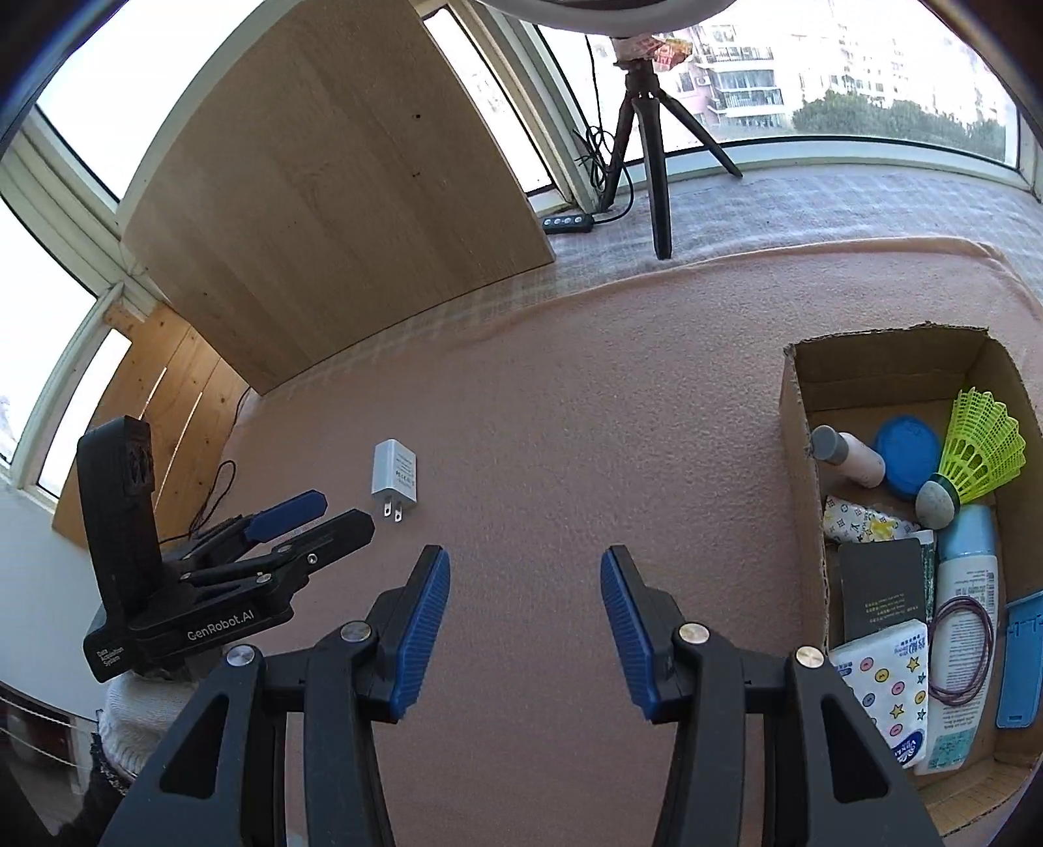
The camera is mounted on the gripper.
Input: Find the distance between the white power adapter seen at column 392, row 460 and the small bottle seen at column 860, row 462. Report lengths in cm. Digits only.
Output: 30.8
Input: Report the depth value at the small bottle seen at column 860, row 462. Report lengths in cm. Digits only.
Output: 14.1
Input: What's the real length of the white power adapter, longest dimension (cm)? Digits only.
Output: 6.7
